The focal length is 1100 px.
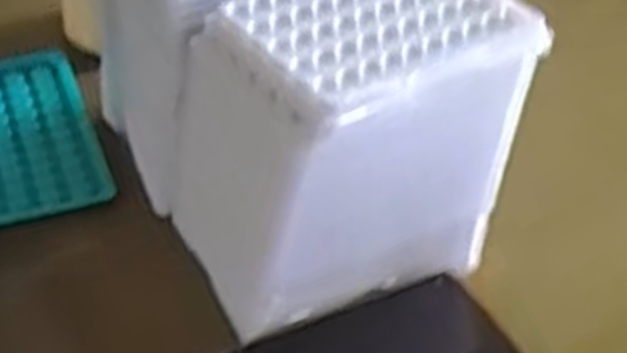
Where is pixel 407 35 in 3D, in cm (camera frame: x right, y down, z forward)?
(4.0, -6.0, 46.9)

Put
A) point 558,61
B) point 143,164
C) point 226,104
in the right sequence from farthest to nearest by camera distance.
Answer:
point 558,61, point 143,164, point 226,104

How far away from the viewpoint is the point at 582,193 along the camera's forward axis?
795mm

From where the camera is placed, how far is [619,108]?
2.478 ft

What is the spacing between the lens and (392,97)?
44.2 cm

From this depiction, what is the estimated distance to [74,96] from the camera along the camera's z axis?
0.61 m

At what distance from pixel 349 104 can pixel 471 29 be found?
0.264 ft

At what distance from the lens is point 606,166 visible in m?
0.78

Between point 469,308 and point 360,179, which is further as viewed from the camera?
point 469,308

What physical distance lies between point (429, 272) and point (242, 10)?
0.15 meters

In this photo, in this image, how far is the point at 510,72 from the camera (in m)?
0.48

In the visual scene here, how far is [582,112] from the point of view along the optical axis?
0.76m

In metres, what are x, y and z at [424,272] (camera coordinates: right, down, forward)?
(0.052, 0.045, 0.527)

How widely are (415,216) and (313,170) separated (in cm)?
7.5

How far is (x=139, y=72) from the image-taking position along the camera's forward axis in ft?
1.76

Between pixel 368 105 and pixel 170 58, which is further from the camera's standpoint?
pixel 170 58

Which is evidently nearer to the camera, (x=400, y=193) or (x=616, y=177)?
(x=400, y=193)

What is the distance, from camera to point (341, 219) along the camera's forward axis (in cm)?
47.6

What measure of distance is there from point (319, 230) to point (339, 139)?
5.4cm

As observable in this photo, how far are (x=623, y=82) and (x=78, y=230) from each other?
0.40m

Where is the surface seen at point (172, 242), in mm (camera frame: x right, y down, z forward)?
(-71, 33, 550)

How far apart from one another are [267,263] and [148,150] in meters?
0.11

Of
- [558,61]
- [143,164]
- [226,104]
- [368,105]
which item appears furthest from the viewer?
[558,61]
